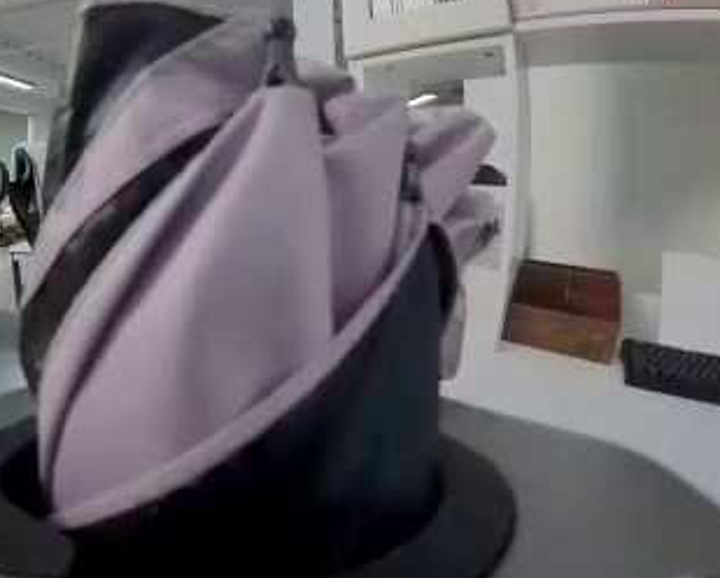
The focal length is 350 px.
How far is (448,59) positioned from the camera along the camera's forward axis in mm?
595

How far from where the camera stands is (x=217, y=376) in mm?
73

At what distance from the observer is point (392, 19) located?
1.832 feet

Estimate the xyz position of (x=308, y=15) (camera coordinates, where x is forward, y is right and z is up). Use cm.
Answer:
(174.6, -19.1, 161.7)

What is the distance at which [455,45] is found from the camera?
542 millimetres

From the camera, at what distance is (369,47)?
0.591 m

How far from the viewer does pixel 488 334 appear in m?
0.659

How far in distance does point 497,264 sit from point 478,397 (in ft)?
0.770

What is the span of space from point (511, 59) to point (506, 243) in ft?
0.961

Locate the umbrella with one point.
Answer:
[236,231]

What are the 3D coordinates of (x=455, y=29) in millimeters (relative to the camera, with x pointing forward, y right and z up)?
(520, 191, 411)

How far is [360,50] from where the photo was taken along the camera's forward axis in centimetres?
60.1

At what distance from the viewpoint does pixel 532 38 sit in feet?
1.698
